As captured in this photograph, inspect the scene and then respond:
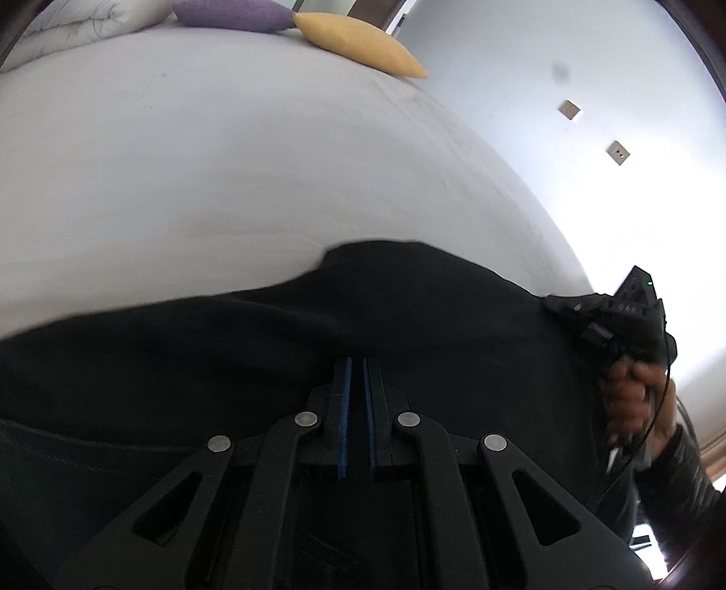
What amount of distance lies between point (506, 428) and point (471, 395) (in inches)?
1.37

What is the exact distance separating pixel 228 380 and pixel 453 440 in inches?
3.30

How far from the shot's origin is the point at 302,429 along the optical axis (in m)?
0.07

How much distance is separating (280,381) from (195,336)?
39mm

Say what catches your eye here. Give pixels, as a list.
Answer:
- white bed (226, 172)

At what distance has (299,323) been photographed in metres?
0.12

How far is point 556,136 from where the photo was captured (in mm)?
887

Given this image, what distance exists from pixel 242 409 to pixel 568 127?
149.1cm

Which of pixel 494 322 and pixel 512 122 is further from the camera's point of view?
pixel 512 122

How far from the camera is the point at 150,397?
7.9 centimetres

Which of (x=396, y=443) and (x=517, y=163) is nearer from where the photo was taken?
(x=396, y=443)

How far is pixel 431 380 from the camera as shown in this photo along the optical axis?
0.14m

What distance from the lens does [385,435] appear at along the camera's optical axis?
0.238 ft

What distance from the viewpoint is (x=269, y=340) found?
11.1 centimetres

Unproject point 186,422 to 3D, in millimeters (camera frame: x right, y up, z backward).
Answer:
(-63, -48, -82)

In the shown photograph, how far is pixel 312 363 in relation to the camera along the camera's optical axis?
4.55 inches

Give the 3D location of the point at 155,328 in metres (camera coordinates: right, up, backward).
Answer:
(-0.082, -0.014, -0.092)

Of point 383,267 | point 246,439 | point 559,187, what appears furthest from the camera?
point 559,187
